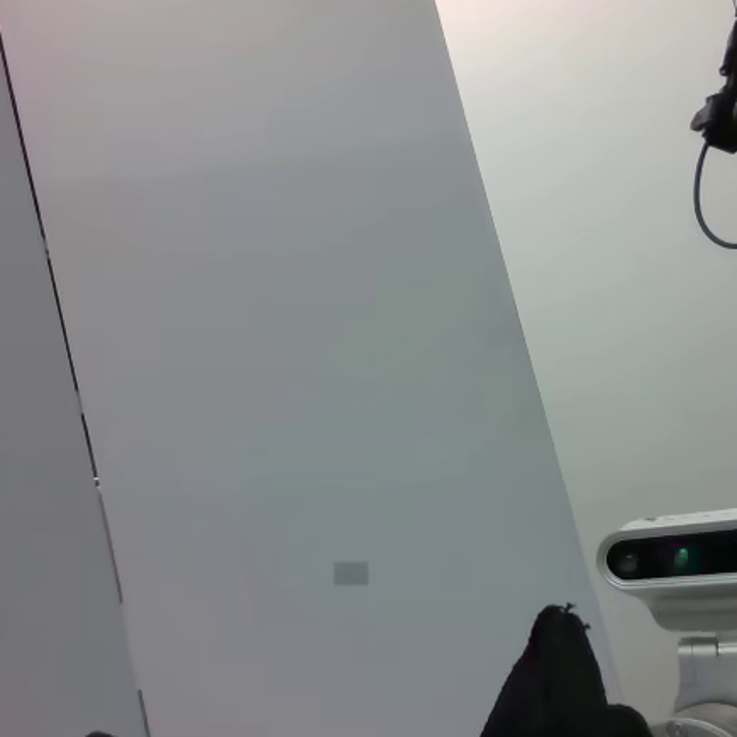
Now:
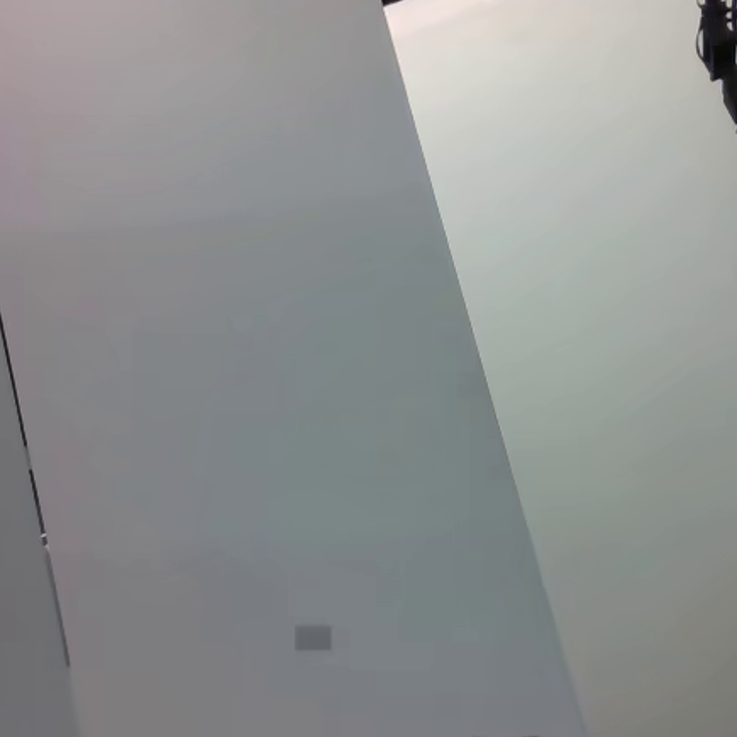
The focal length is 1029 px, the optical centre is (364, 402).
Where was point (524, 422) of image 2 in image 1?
[563, 365]
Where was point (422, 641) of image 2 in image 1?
[456, 578]
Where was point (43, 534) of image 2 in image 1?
[95, 477]
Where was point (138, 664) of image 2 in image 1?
[185, 597]
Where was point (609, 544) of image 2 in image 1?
[646, 486]
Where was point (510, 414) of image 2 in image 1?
[550, 357]
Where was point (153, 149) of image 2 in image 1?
[193, 100]
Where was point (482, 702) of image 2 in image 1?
[512, 636]
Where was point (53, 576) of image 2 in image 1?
[104, 514]
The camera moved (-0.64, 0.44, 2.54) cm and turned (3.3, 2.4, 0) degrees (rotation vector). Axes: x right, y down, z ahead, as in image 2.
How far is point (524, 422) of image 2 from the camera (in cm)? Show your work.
Match in image 1: (563, 365)
Lens distortion: small
Without the rotation = (563, 365) rotated by (-3.3, -2.4, 0) degrees = (519, 424)
Shift in x = 519 - 524 = -5 px, too small to triangulate
Estimated depth ~ 184.4 cm
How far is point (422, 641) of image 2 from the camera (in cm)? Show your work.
Match in image 1: (456, 578)
Lens distortion: small
Without the rotation = (456, 578) rotated by (-3.3, -2.4, 0) degrees = (413, 639)
Shift in x = 413 - 422 = -9 px, too small to triangulate
Estimated depth ~ 83.6 cm
